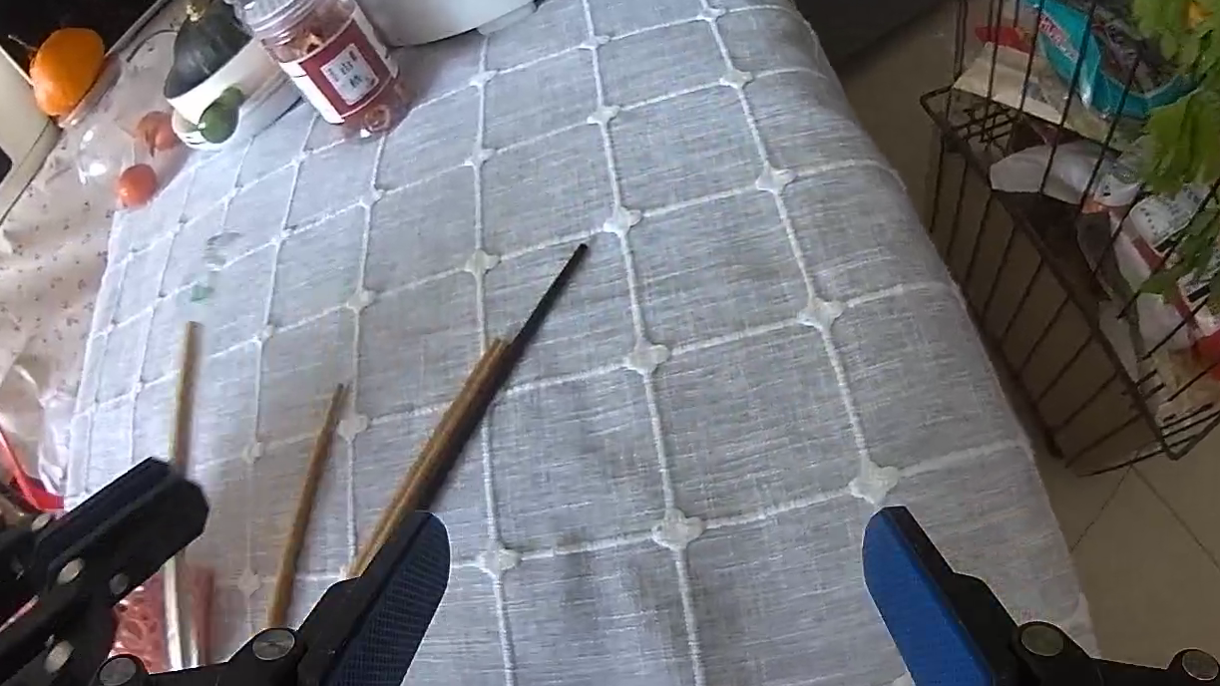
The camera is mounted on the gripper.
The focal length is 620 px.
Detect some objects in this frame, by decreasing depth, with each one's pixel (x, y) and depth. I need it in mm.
1. red tomato: [155, 130], 411 mm
2. white bowl: [260, 110], 365 mm
3. wooden chopstick: [439, 455], 243 mm

